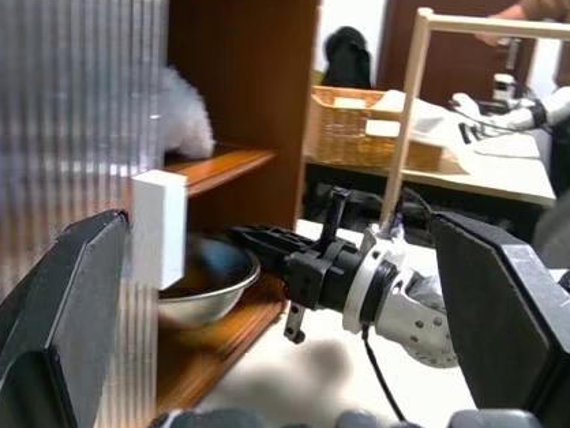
### Can you tell if the surface at <139, 353> is more than 13 centimeters away from the camera?
yep

### Can you tell if the surface at <325, 345> is more than 20 centimeters away from the camera?
yep

### Can you tell if the surface at <62, 292> is more than 3 centimeters away from the camera?
yep

### Can you tell if the surface at <471, 341> is more than 4 centimeters away from the camera?
yep

